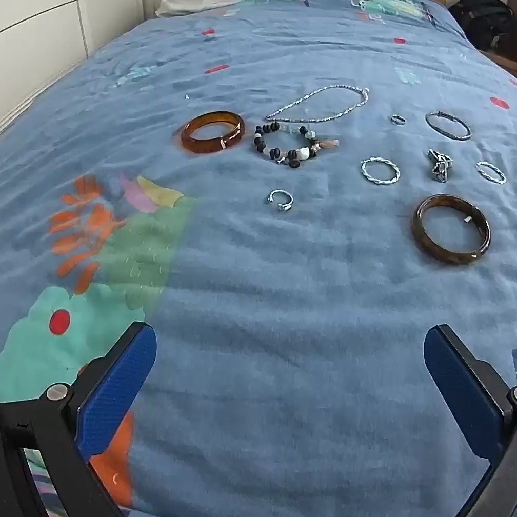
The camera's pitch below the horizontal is 54 degrees.
